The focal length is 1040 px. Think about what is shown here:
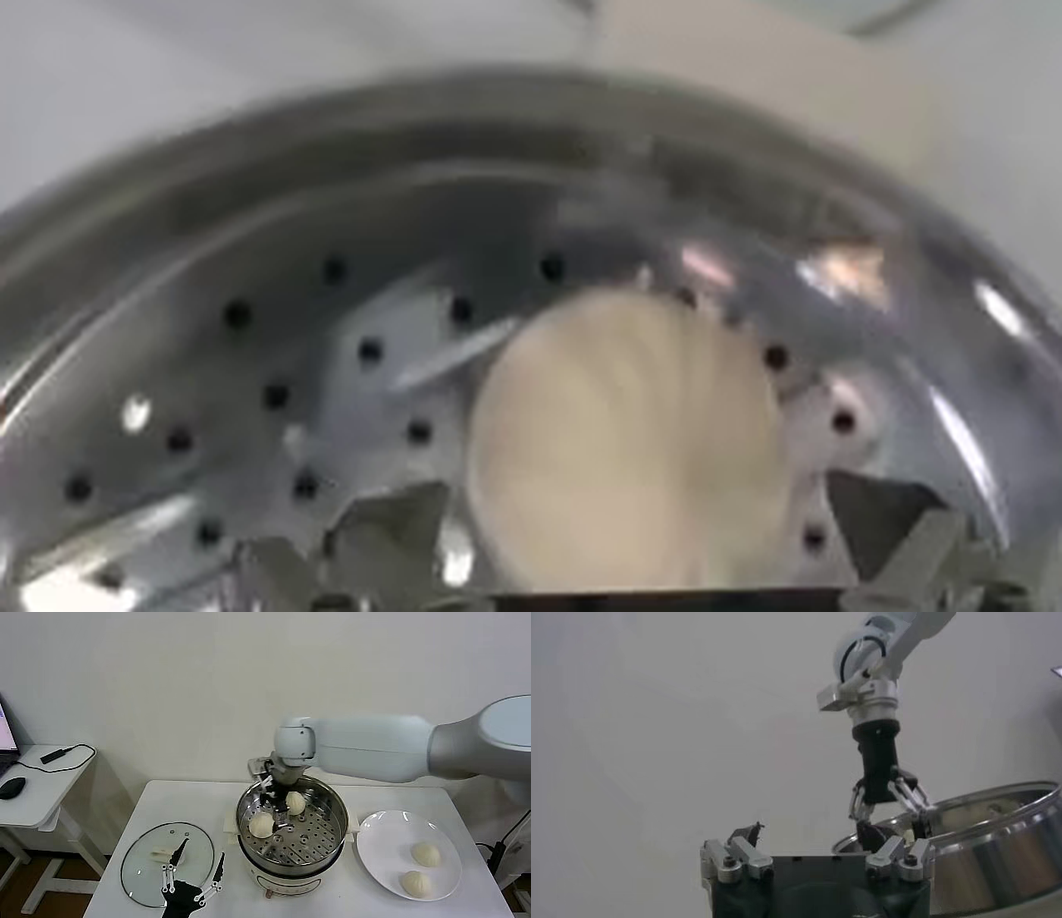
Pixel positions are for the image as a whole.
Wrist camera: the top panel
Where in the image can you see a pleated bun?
(622, 444)

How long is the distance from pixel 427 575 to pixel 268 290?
129 millimetres

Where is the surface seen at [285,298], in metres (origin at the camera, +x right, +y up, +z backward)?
(-0.064, 0.002, -0.280)

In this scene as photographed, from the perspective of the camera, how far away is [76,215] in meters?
0.259

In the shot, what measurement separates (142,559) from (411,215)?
0.378 ft

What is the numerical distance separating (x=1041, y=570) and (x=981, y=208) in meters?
0.296

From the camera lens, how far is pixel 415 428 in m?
0.283

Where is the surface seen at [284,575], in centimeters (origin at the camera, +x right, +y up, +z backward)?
(-3.9, -4.3, -16.9)

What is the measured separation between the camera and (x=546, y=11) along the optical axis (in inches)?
16.54

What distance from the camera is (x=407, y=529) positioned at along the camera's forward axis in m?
0.188

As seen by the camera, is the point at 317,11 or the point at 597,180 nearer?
the point at 597,180

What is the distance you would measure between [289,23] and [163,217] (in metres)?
0.175

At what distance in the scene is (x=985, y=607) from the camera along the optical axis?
15.2 cm

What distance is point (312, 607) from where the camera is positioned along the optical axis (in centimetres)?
15.9

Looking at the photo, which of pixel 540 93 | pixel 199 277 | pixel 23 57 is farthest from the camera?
pixel 23 57

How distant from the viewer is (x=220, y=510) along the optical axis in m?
0.284

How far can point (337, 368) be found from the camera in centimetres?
28.5
